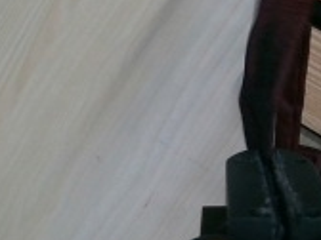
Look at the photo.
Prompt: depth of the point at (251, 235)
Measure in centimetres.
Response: 7.7 cm

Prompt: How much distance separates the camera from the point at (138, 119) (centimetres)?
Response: 32.5 cm

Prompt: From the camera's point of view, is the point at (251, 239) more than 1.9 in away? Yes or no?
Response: yes

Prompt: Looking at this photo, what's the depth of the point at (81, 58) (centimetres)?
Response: 34.6 cm

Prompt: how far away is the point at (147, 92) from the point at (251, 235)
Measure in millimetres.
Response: 253 mm

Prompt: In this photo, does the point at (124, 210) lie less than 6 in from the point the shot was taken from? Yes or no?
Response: no

